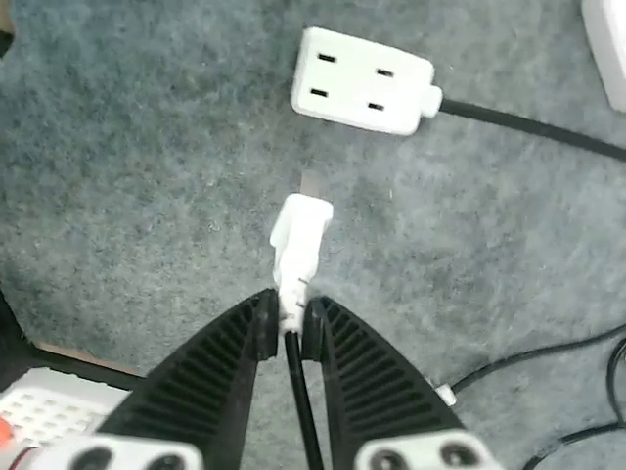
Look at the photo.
1. Work out how long the white outlet block is. I need it in inches.
2.2 inches
2. Estimate the distance between the camera and the white two-prong plug. I need it in inches.
5.5 inches
